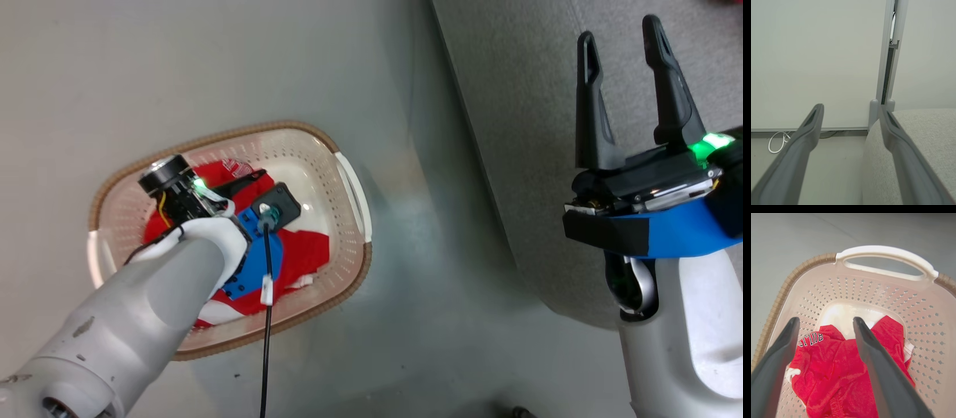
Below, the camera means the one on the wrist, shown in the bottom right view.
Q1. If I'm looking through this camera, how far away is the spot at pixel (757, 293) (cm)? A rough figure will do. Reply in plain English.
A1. From the viewpoint of this photo, the spot at pixel (757, 293) is 33 centimeters away.

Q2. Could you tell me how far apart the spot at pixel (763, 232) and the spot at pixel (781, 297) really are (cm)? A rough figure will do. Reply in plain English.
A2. As the crow flies, the spot at pixel (763, 232) to the spot at pixel (781, 297) is 32 centimeters.

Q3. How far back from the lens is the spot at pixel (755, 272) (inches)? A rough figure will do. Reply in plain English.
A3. The distance from the camera to the spot at pixel (755, 272) is 13 inches.

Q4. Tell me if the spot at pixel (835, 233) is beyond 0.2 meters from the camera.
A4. Yes

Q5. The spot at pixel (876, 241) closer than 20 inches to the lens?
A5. Yes

